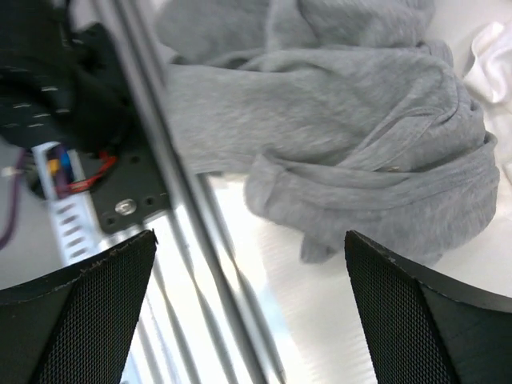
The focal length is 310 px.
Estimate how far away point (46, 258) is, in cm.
29.5
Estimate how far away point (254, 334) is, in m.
0.24
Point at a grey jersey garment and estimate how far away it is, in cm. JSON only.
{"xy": [350, 123], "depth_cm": 20.3}
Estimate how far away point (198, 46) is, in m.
0.24
